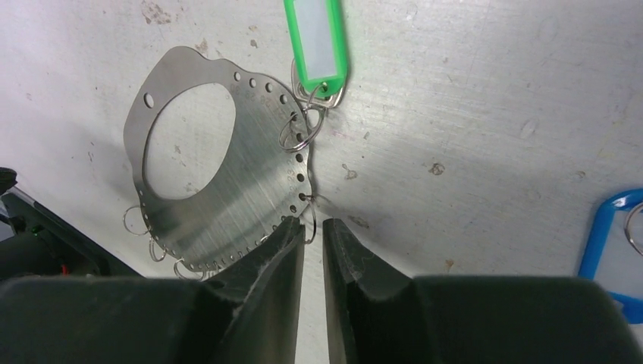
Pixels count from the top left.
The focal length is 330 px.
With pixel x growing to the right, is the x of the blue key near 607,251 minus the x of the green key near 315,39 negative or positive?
Positive.
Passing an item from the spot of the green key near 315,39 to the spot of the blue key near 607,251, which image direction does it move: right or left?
Right.
